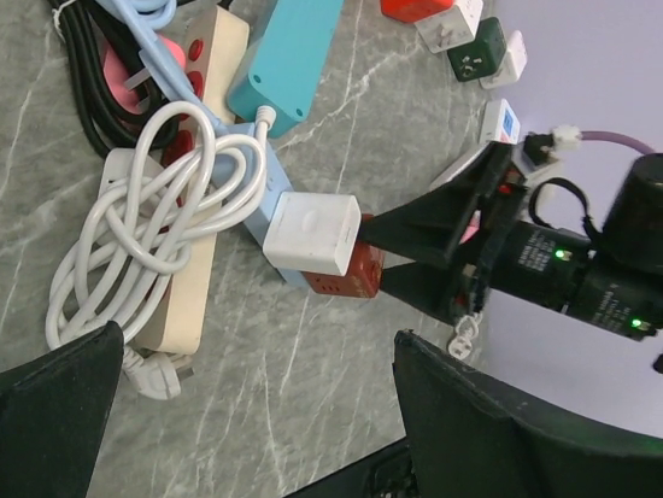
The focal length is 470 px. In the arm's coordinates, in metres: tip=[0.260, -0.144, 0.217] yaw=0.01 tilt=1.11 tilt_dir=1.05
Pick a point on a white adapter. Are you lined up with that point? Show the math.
White adapter: pixel (314, 228)
Where the gripper would land if lowered straight down: (33, 309)
Gap right in the image ≈ 0.153 m
Gap up in the image ≈ 0.056 m
Image right, in the arm's axes = (cos(yaw), sin(yaw)) = (cos(0.01), sin(0.01)) = (1.000, 0.010)
Image up, in the arm's axes = (-sin(yaw), cos(yaw)) = (-0.010, 1.000)
Move = gap right × image right + gap up × image up = 0.153 × (1.000, 0.010) + 0.056 × (-0.010, 1.000) = (0.152, 0.058) m
Target = tip + move = (0.260, -0.144) + (0.152, 0.058) = (0.412, -0.086) m
Length of the move = √(0.152² + 0.058²) = 0.163 m
Lined up (within 0.02 m)? 0.163 ≥ 0.02, so no
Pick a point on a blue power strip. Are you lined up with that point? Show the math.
Blue power strip: pixel (281, 68)
Where the gripper would land if lowered straight down: (33, 309)
Gap right in the image ≈ 0.126 m
Gap up in the image ≈ 0.164 m
Image right, in the arm's axes = (cos(yaw), sin(yaw)) = (cos(0.01), sin(0.01)) = (1.000, 0.010)
Image up, in the arm's axes = (-sin(yaw), cos(yaw)) = (-0.010, 1.000)
Move = gap right × image right + gap up × image up = 0.126 × (1.000, 0.010) + 0.164 × (-0.010, 1.000) = (0.124, 0.165) m
Target = tip + move = (0.260, -0.144) + (0.124, 0.165) = (0.384, 0.021) m
Length of the move = √(0.124² + 0.165²) = 0.206 m
Lined up (within 0.02 m)? 0.206 ≥ 0.02, so no
